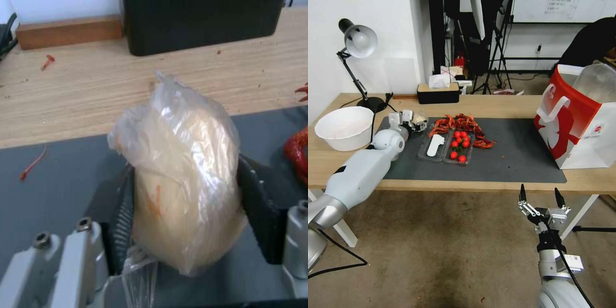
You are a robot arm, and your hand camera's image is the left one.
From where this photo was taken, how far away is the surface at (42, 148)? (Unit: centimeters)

about 20.2cm

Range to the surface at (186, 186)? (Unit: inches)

about 3.8in

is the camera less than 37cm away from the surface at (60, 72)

yes

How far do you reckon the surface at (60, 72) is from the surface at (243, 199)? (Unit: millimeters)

about 275mm

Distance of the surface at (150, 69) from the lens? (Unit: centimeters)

about 28.1cm

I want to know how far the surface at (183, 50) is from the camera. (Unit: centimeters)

about 31.2cm

